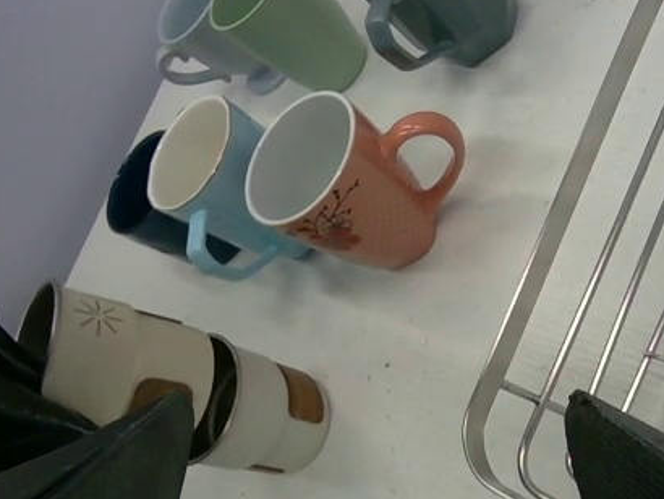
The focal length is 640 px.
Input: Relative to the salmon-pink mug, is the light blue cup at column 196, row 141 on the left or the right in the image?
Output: Left
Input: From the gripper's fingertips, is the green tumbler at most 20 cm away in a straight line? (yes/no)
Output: No
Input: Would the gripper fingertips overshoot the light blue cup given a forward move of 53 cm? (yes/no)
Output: Yes
